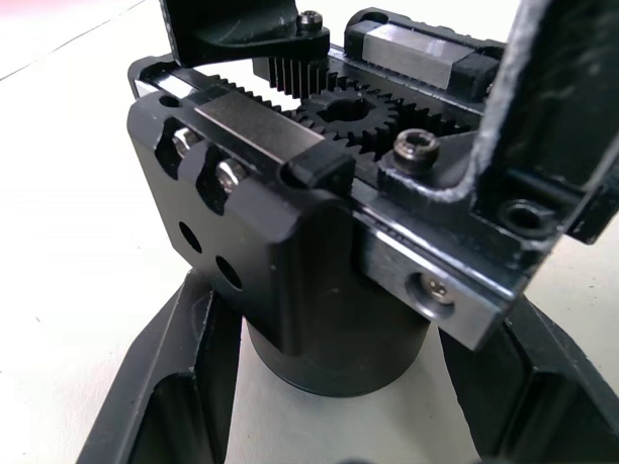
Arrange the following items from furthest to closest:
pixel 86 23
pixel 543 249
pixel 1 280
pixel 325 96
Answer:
pixel 86 23
pixel 1 280
pixel 325 96
pixel 543 249

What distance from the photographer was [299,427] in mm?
87

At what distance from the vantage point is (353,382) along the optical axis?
0.272 feet

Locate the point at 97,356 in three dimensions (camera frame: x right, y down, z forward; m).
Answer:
(-0.053, 0.031, 0.098)

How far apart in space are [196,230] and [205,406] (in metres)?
0.027

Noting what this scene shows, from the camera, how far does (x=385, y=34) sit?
71mm

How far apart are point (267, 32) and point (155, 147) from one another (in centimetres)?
3.3

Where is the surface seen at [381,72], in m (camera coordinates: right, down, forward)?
(0.013, -0.029, 0.073)

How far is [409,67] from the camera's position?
0.228ft

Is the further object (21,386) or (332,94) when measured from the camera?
(21,386)

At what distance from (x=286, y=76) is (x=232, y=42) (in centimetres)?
1.2

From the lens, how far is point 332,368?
0.077m

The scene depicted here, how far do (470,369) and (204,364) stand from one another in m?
0.048

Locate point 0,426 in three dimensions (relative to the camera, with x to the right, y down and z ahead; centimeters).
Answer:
(-7.0, 4.4, 8.9)

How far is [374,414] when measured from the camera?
0.089 metres

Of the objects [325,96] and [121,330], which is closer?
[325,96]

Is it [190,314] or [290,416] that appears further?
[290,416]

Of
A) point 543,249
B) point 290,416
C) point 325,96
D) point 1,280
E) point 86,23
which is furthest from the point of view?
point 86,23

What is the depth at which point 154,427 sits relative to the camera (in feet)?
0.179

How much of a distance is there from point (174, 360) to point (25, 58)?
269 mm

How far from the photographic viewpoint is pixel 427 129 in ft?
0.214

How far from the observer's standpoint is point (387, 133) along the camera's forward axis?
6.2 cm
